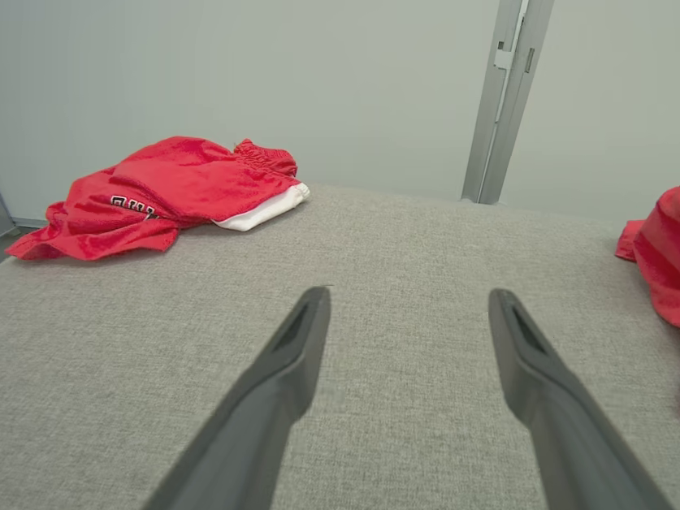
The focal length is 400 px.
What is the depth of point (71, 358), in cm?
21.0
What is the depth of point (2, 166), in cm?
77.2
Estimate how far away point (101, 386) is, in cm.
19.8
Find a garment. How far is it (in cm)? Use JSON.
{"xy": [186, 183], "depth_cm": 32.1}
